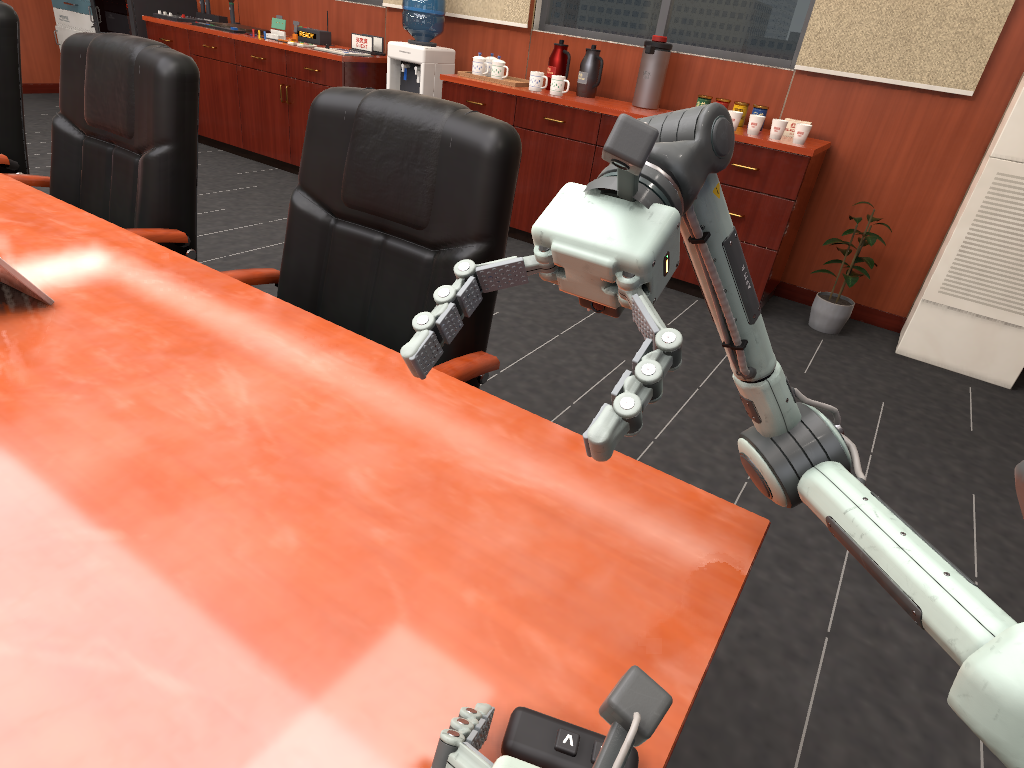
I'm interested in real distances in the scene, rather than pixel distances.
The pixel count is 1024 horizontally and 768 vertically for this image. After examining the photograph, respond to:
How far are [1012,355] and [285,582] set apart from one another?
3.451m

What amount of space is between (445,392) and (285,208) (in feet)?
11.672

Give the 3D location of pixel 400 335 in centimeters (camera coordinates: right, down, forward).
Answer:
(-23.1, -10.1, 131.4)

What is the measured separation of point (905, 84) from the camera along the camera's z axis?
3.005m

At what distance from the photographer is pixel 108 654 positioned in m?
0.478

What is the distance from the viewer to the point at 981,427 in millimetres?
2608

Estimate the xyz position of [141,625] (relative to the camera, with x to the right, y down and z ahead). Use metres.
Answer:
(-0.294, 0.192, 0.503)

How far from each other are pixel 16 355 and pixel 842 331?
3.487 m

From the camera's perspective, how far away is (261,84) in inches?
176.60

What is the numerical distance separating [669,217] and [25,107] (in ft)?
23.303

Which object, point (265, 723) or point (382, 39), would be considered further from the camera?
point (382, 39)

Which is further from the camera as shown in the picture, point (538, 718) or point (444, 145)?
point (444, 145)

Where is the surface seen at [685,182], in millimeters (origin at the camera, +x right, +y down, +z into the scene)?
(114, -132, 416)

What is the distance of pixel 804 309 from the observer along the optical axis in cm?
356.8

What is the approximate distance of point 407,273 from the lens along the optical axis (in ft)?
4.208

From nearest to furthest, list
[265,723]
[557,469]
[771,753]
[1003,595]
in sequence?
1. [265,723]
2. [557,469]
3. [771,753]
4. [1003,595]

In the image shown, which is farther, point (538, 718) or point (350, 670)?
point (350, 670)

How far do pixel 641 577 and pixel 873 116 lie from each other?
339.3 centimetres

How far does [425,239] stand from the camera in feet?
4.085

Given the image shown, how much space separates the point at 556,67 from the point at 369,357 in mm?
3333

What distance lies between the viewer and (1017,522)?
206.7cm

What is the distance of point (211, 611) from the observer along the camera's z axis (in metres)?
0.522

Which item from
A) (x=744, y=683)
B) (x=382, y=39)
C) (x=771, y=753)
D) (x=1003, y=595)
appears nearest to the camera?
(x=771, y=753)
